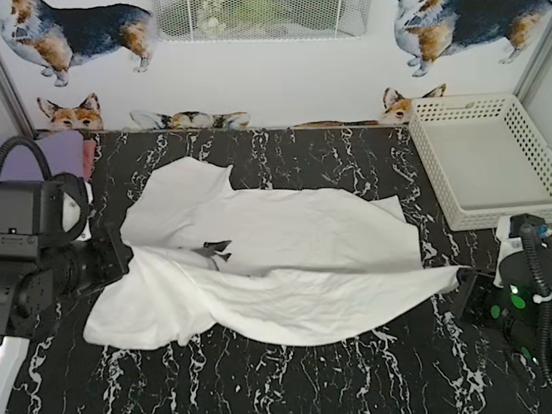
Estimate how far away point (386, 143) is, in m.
1.221
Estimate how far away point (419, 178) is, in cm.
114.6
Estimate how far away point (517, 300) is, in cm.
50.7
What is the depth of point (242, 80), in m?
1.186
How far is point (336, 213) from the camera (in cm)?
110.7
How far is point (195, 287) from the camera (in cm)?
74.8
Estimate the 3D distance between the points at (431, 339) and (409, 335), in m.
0.039
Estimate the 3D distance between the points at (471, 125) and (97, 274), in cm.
99.3
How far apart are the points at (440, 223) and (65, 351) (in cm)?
77.9
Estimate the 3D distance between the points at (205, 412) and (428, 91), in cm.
86.0
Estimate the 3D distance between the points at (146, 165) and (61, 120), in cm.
26.4
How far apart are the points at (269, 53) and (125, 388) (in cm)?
72.6
